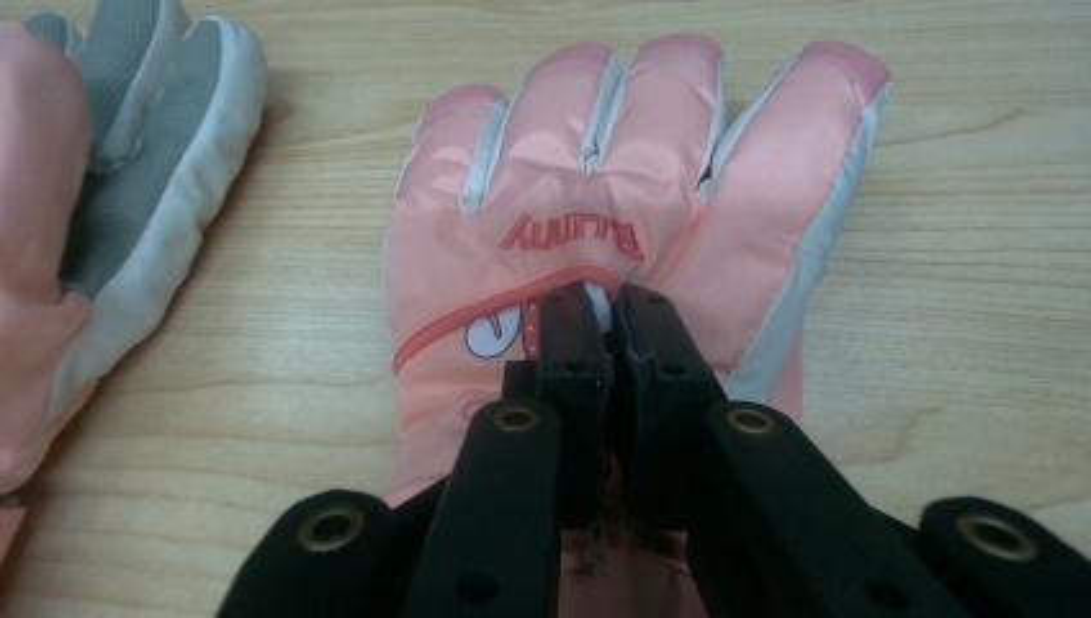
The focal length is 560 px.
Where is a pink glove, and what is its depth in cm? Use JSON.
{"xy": [595, 184], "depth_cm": 12.5}
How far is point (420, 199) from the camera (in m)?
0.13
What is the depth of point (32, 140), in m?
0.12
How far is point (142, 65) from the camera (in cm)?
15.8
